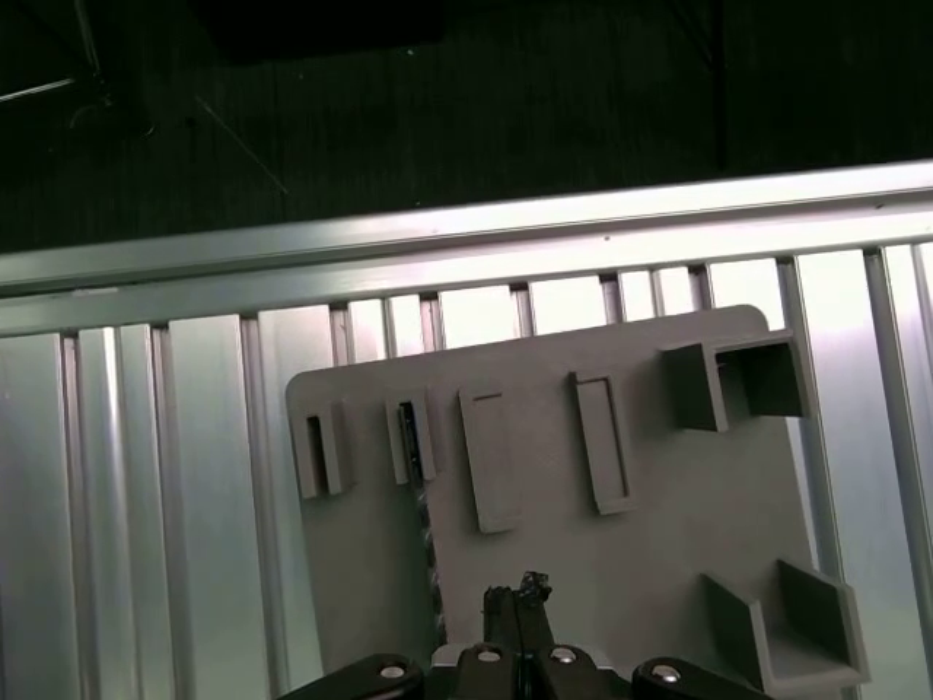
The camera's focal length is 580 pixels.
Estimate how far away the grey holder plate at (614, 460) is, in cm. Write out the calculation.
Real size ≈ 20.7 cm
Edges: (313, 570), (798, 496)
Size in pixels = √((798 - 313)² + (570 - 496)²) = 491 px
Depth = focal length × real size / size in pixels = 580 × 20.7 / 491 = 24.5 cm
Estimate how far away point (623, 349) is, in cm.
24.5
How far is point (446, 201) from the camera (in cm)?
104.0
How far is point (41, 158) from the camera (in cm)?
105.6
